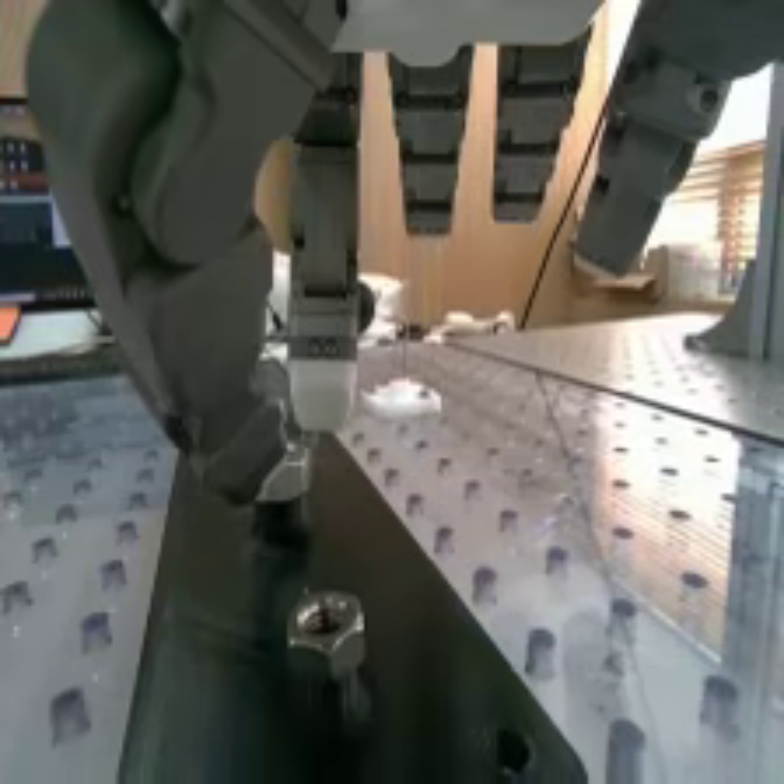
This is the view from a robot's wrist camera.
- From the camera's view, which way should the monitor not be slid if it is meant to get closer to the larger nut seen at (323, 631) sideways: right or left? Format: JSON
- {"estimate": "left"}
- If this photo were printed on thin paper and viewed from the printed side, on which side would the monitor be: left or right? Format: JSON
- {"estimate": "left"}
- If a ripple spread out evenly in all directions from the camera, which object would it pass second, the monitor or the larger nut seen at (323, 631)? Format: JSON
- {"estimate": "the monitor"}
